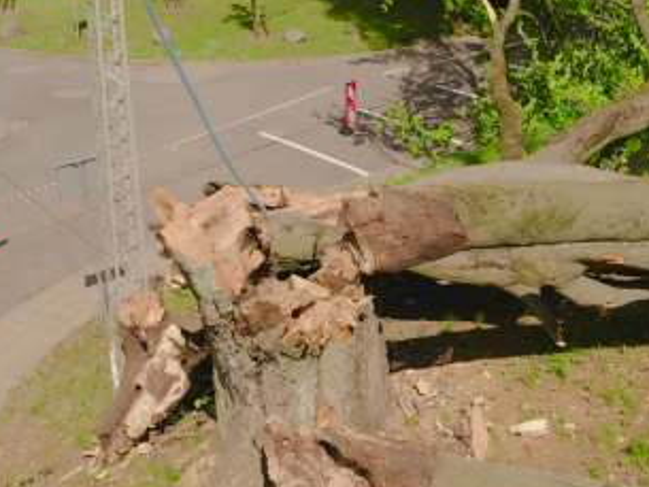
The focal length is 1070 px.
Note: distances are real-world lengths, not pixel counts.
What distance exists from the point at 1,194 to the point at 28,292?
3.71 metres

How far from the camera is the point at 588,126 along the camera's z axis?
10.8m

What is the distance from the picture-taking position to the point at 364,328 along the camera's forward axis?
26.0 ft

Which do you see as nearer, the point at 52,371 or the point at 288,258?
the point at 288,258

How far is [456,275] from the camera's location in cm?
829

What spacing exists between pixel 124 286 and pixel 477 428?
4.58m

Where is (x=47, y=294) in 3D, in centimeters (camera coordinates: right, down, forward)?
(-360, 68, 1469)

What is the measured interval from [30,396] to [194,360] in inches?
129

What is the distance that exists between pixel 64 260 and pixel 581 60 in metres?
7.67

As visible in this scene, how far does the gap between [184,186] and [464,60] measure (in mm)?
8995

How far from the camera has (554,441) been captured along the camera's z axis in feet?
29.3

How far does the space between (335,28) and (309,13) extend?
4.99 feet

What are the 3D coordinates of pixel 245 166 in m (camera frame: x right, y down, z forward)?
(-1.31, -1.30, 18.70)

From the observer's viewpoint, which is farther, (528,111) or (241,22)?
(241,22)

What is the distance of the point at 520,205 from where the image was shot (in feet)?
26.1

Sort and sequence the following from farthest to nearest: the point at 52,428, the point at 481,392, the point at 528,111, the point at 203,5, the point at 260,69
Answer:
the point at 203,5 → the point at 260,69 → the point at 528,111 → the point at 52,428 → the point at 481,392

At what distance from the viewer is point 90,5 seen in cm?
1038

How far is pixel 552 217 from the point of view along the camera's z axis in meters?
8.01

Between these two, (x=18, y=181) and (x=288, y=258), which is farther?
(x=18, y=181)

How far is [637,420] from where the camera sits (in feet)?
29.9

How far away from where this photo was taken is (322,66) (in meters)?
24.3

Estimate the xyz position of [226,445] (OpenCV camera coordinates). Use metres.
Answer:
(-0.71, 1.49, 8.00)

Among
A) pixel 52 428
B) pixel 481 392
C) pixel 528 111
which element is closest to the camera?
pixel 481 392
